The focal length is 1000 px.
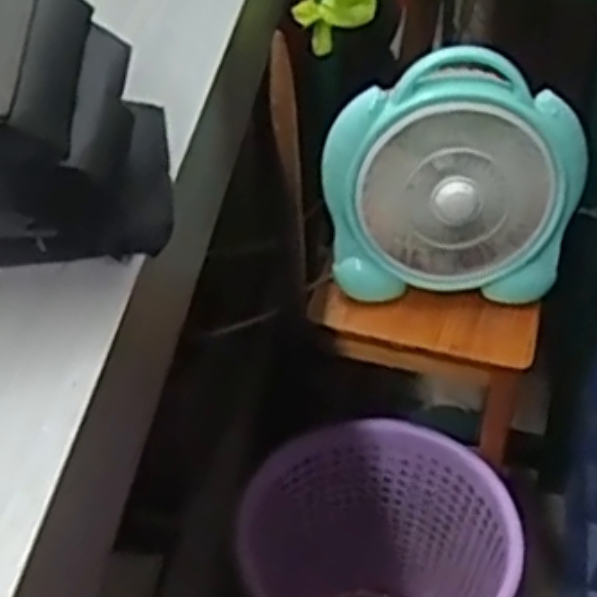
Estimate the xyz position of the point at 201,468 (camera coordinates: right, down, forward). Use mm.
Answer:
(-99, 175, 1039)

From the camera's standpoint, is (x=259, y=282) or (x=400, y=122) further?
(x=259, y=282)

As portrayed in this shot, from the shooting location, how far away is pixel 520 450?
1.32 meters

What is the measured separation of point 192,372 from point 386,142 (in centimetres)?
31.7

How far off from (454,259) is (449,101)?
0.17 m

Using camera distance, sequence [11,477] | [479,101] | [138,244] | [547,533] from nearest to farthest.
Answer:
[11,477] → [138,244] → [479,101] → [547,533]

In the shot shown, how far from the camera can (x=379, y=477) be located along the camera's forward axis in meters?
1.10

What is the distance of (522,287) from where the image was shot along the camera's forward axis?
97.3 centimetres

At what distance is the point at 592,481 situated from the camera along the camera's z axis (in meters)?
1.14

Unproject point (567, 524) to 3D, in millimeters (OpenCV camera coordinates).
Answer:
(327, 274, 1223)

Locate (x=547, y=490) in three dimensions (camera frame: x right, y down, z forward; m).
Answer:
(0.327, 0.252, 1.321)

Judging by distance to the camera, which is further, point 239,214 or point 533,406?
point 533,406

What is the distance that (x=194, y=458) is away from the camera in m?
1.04

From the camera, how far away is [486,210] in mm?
931

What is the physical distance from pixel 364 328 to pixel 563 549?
1.549ft

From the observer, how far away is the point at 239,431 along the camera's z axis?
105.8 cm

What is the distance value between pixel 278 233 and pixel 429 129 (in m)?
0.23

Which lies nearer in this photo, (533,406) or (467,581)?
(467,581)

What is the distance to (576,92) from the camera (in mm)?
1575

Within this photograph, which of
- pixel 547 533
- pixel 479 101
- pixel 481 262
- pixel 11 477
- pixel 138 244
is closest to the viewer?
pixel 11 477

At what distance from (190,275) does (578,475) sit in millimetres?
640

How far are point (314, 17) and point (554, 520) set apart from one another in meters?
0.73

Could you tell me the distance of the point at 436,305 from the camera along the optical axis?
0.97 metres
